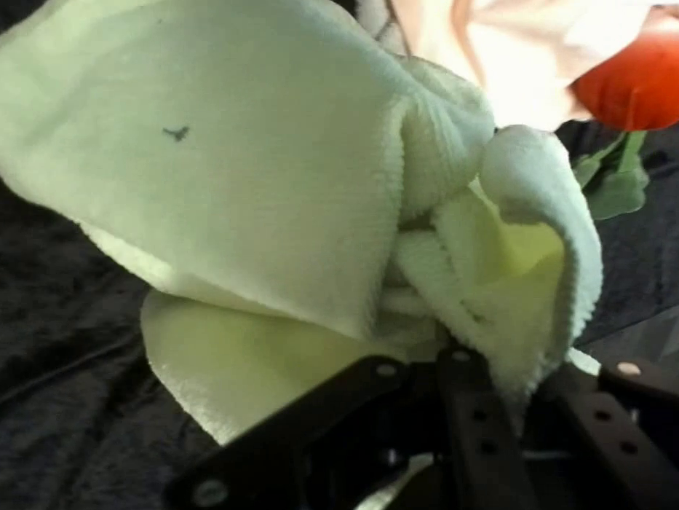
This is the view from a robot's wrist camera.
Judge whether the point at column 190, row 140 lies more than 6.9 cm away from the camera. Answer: yes
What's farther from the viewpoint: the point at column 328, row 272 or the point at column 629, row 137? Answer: the point at column 629, row 137
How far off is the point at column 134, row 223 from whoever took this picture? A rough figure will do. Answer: 14 cm
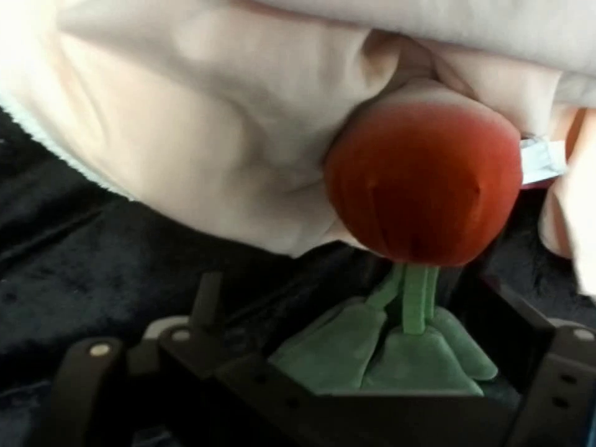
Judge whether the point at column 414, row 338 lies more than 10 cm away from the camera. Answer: yes
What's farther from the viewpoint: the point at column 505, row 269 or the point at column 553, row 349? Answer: the point at column 505, row 269
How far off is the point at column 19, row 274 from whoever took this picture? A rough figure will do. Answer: 22 cm
